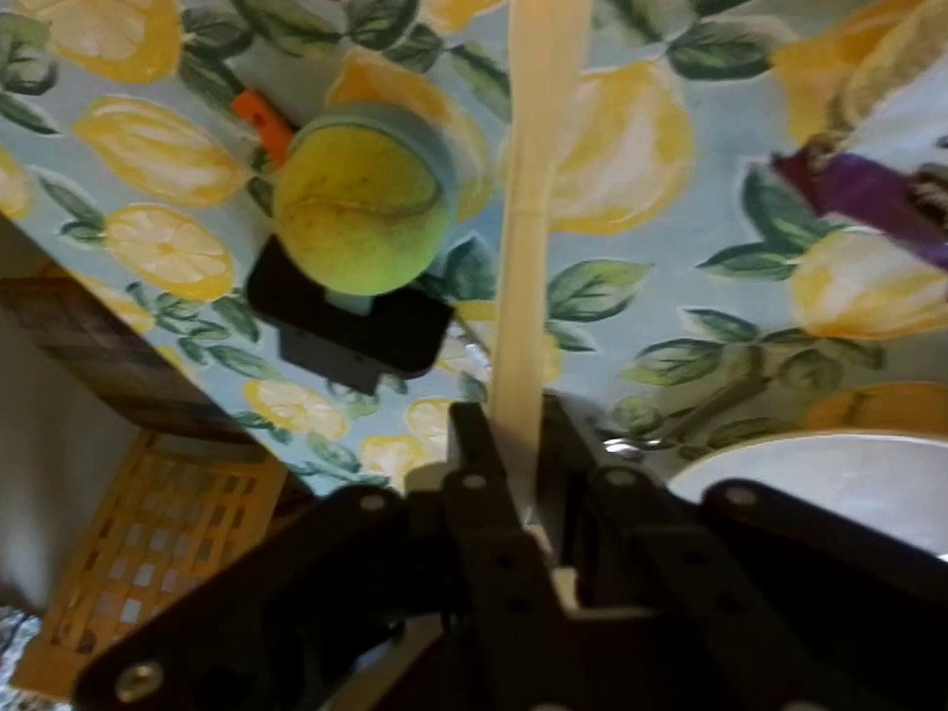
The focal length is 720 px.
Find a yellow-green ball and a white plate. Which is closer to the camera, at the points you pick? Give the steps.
Yellow-green ball: pixel (364, 218), depth ≈ 25.0 cm
White plate: pixel (917, 487), depth ≈ 36.7 cm
Comparison: 25.0 < 36.7
Answer: yellow-green ball
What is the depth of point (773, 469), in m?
0.386
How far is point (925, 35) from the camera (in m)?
0.210
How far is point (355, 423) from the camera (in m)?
0.511
